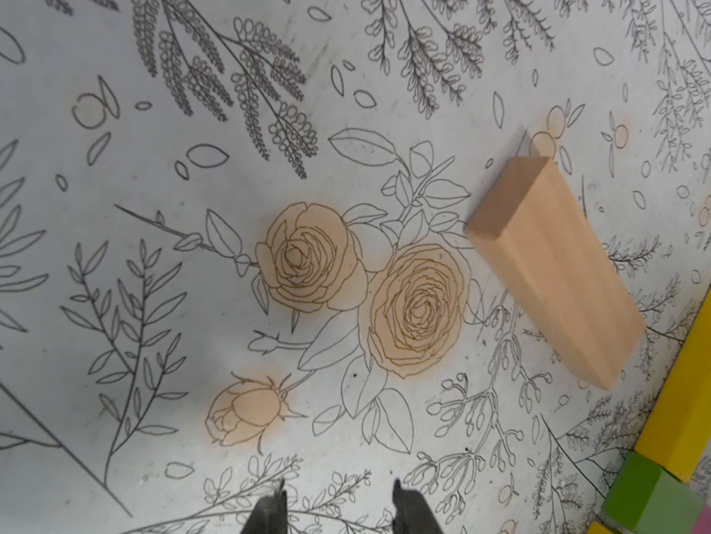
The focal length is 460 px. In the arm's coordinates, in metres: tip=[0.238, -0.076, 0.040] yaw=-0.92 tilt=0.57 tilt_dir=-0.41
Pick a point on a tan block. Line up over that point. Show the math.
Tan block: pixel (555, 270)
Where the gripper would land: (272, 430)
Error right in the picture ≈ 0.090 m
Error up in the picture ≈ 0.033 m
Picture right, in the arm's axes = (cos(yaw), sin(yaw)) = (cos(-0.92), sin(-0.92)) = (0.606, -0.796)
Picture up, in the arm's axes = (-sin(yaw), cos(yaw)) = (0.796, 0.606)
Move = error right × picture right + error up × picture up = 0.090 × (0.606, -0.796) + 0.033 × (0.796, 0.606) = (0.081, -0.052) m
Target = tip + move = (0.238, -0.076) + (0.081, -0.052) = (0.319, -0.128) m
Length of the move = √(0.081² + (-0.052)²) = 0.096 m
Already lined up (within 0.02 m)? 0.096 ≥ 0.02, so no
